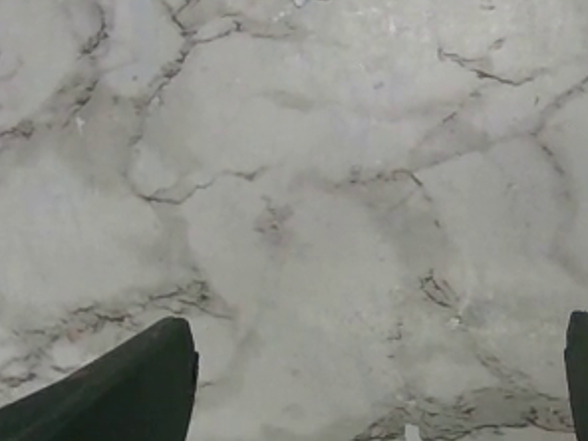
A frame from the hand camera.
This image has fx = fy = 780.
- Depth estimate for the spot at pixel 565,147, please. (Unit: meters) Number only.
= 0.22
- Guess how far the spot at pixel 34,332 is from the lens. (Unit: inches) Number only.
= 13
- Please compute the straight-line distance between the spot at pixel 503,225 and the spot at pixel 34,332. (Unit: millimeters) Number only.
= 200
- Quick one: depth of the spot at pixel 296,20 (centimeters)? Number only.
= 25
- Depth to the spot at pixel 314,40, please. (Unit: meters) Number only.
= 0.25
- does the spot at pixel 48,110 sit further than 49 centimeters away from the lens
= no
